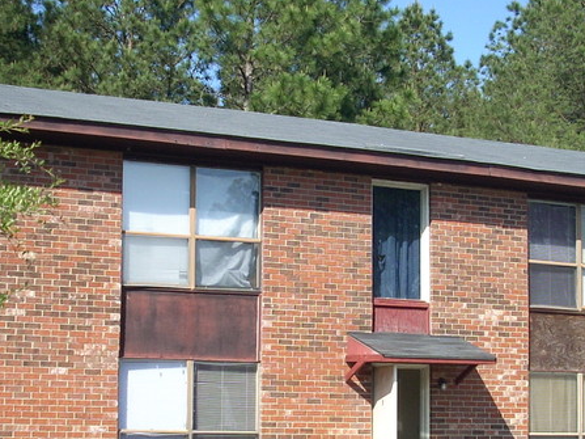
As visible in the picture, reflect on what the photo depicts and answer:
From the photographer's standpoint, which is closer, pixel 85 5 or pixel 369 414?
pixel 369 414

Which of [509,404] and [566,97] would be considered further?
[566,97]

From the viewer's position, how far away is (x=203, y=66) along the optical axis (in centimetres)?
4170

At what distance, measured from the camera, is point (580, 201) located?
21.5 m

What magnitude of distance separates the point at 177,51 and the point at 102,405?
25.8 m

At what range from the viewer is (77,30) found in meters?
41.5

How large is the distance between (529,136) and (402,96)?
553 centimetres

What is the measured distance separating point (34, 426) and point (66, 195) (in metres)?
3.31

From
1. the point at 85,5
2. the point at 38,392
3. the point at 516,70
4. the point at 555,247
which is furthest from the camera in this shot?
the point at 516,70

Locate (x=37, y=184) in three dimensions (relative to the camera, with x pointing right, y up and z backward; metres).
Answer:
(-3.64, 0.50, -17.83)

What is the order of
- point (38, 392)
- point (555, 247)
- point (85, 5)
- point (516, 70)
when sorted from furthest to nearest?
1. point (516, 70)
2. point (85, 5)
3. point (555, 247)
4. point (38, 392)

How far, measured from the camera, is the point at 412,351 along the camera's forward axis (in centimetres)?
1842

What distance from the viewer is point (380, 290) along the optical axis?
64.9 feet

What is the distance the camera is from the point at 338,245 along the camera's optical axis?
19.4 m

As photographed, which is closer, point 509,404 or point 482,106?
point 509,404

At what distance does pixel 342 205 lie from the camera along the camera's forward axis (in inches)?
770

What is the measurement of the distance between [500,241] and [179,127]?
5857 millimetres

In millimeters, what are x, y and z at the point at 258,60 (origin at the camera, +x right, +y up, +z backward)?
(-1078, 5010, -39859)

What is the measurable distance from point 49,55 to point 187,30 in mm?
4692

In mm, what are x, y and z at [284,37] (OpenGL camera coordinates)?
(-250, 5821, -40346)

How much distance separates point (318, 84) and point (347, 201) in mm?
18312

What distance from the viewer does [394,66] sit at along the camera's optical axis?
4274cm

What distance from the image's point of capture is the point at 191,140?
59.9 feet
